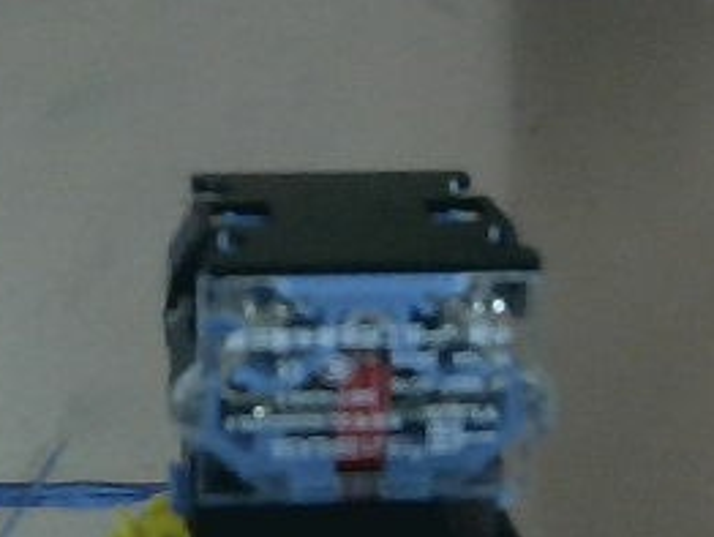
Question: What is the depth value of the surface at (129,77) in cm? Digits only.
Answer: 29

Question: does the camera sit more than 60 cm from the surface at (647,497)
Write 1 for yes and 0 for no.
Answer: 0

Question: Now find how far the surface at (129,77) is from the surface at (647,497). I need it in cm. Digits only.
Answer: 17

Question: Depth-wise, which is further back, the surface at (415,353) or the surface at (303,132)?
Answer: surface at (303,132)

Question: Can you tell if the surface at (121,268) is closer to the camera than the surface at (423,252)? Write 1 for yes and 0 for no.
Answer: 0

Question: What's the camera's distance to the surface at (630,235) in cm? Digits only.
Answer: 32

